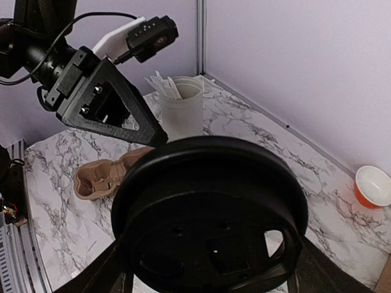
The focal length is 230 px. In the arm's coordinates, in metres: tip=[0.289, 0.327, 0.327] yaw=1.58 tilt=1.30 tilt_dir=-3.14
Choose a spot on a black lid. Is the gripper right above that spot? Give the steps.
Black lid: at (210, 213)
Going straight down, the gripper lands at: (210, 247)
Error right in the image ~ 0.000 m
Error up in the image ~ 0.001 m
Image right, in the arm's axes = (cos(yaw), sin(yaw)) = (cos(1.58), sin(1.58)) = (-0.009, 1.000)
Image up, in the arm's axes = (-sin(yaw), cos(yaw)) = (-1.000, -0.009)
Move = error right * image right + error up * image up = 0.000 * (-0.009, 1.000) + 0.001 * (-1.000, -0.009) = (-0.001, 0.000) m
Goal = tip + move = (0.289, 0.327) + (-0.001, 0.000) = (0.288, 0.327) m
Distance to move = sqrt((-0.001)**2 + 0.000**2) = 0.001 m
Lined up (within 0.02 m)? 0.001 < 0.02, so yes
